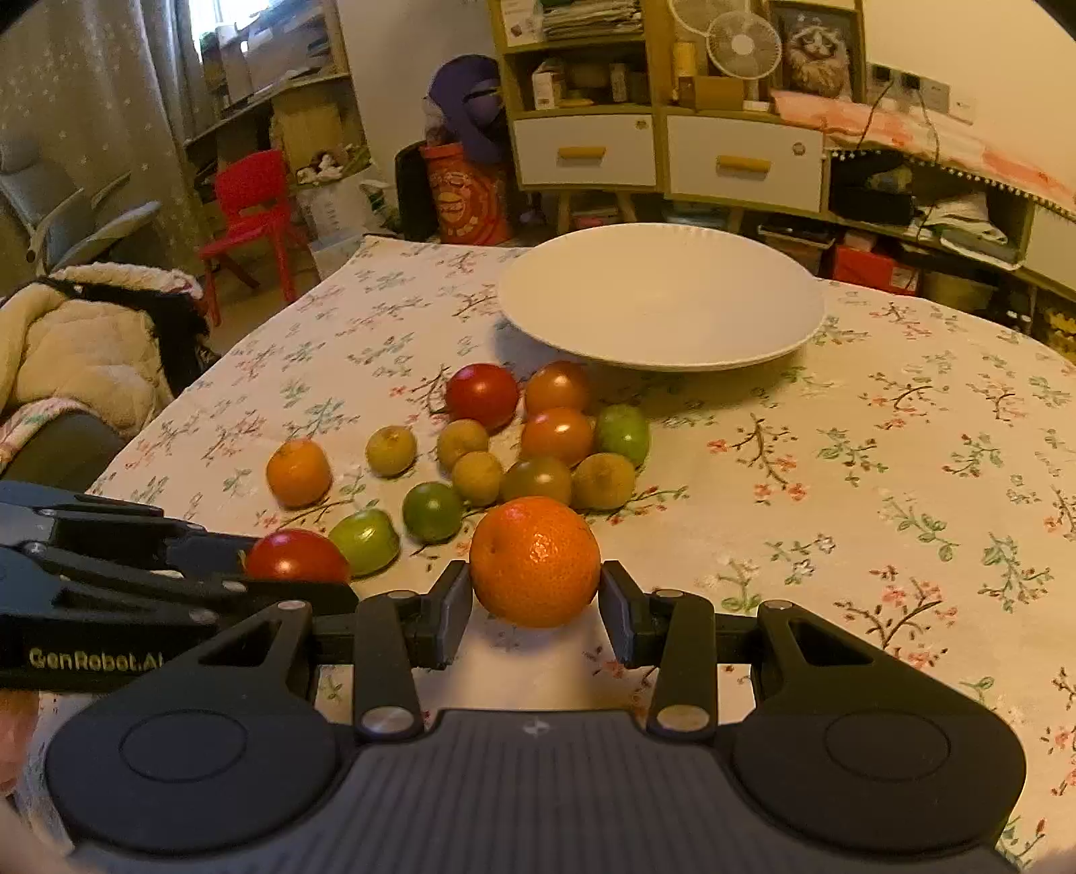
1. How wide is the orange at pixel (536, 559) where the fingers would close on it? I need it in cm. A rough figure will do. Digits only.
4
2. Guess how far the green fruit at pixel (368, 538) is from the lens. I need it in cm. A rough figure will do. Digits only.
20
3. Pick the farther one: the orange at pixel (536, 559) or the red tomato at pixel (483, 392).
red tomato
